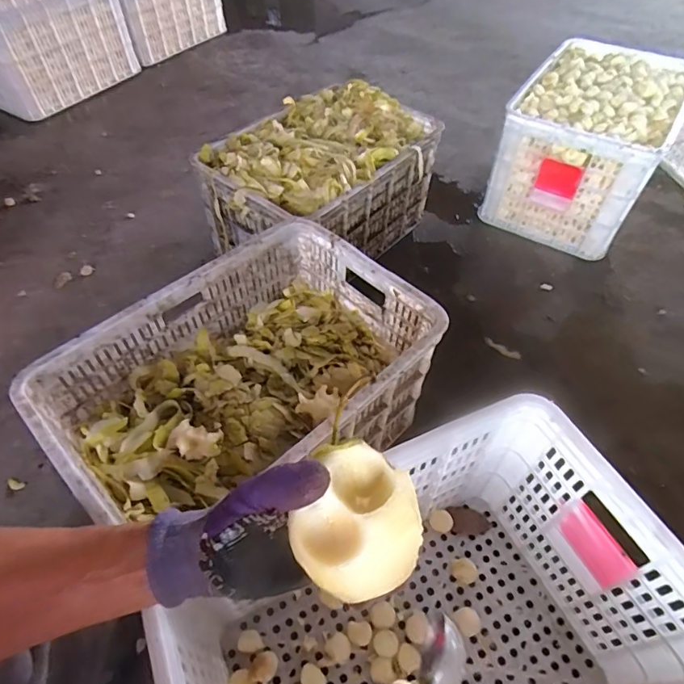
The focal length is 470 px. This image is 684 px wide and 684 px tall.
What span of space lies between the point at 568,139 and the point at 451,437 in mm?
810

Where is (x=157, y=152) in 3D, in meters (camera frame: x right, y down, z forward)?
(-0.587, -0.602, 1.465)

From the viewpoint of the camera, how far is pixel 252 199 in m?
0.922

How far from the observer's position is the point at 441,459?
622 millimetres

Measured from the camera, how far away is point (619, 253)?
47.90 inches

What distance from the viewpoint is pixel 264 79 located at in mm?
1736

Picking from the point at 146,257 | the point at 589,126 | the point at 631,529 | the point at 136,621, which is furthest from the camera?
the point at 146,257

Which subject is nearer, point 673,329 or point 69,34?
point 673,329

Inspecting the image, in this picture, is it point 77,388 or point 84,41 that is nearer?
point 77,388

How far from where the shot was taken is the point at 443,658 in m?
0.666

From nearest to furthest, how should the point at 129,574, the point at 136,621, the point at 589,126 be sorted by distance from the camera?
the point at 129,574 → the point at 136,621 → the point at 589,126

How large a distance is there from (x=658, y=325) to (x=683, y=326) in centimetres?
5.2

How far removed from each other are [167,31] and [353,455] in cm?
215.3

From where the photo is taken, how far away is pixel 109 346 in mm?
685

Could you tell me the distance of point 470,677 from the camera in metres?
0.655

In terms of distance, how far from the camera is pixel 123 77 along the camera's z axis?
1.754 metres

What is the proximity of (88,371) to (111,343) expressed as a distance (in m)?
0.054

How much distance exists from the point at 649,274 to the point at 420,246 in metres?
0.573

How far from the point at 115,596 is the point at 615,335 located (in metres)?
1.100

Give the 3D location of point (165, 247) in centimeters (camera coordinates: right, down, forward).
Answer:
(-44.4, -23.9, 116.7)

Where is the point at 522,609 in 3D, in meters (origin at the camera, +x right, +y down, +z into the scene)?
(0.274, 0.405, 0.712)

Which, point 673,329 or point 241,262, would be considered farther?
point 673,329

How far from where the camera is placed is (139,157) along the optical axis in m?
1.447
